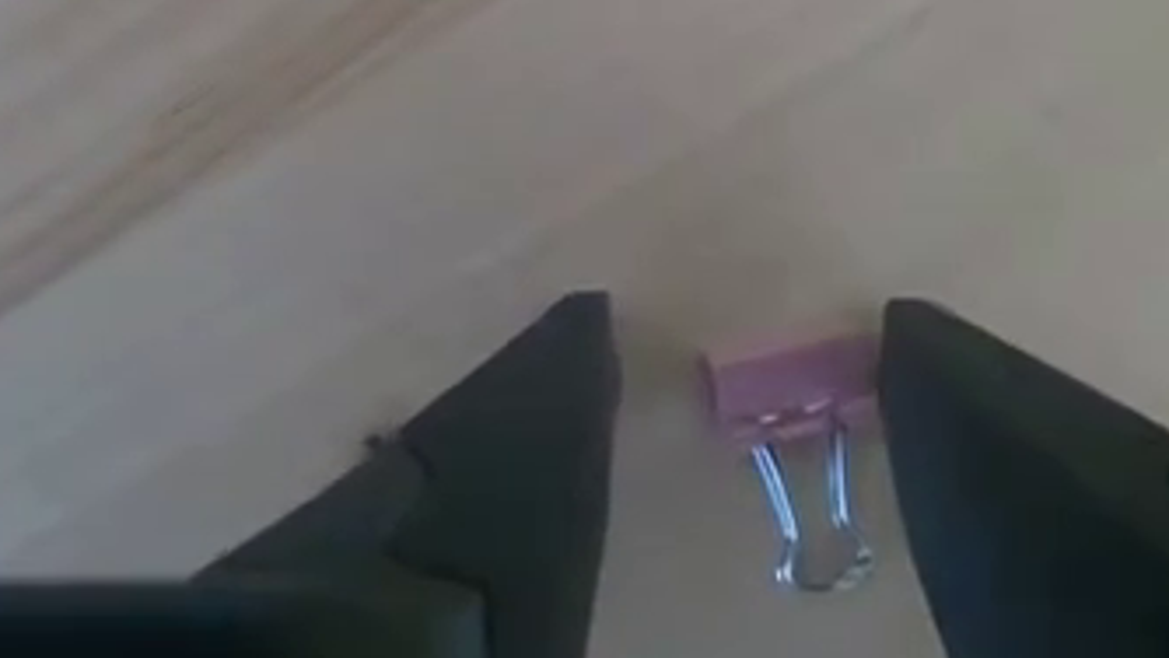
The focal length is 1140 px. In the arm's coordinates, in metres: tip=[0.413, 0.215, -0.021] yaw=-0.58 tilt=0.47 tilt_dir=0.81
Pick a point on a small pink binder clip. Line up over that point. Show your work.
Small pink binder clip: at (796, 390)
Where the gripper would land: (730, 371)
Error right in the picture ≈ 0.005 m
Error up in the picture ≈ -0.002 m
Picture right, in the arm's axes = (cos(yaw), sin(yaw)) = (cos(-0.58), sin(-0.58)) = (0.836, -0.548)
Picture up, in the arm's axes = (-sin(yaw), cos(yaw)) = (0.548, 0.836)
Move = error right * picture right + error up * picture up = 0.005 * (0.836, -0.548) + (-0.002) * (0.548, 0.836) = (0.003, -0.004) m
Target = tip + move = (0.413, 0.215) + (0.003, -0.004) = (0.416, 0.211) m
Length of the move = sqrt(0.003^2 + (-0.004)^2) = 0.005 m
Lined up before the move (within 0.02 m)? 0.005 < 0.02, so yes
